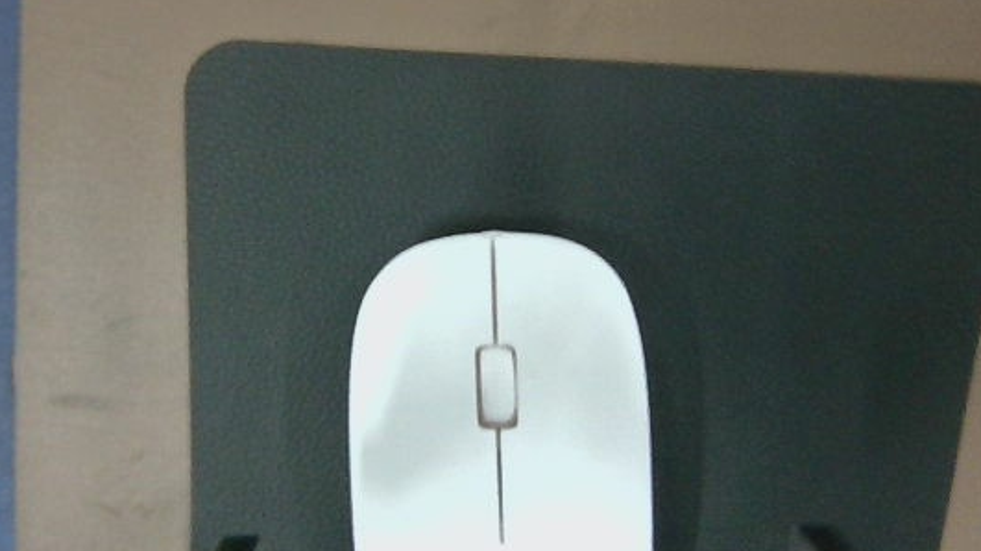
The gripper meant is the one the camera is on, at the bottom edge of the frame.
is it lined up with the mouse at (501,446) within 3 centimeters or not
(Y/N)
Y
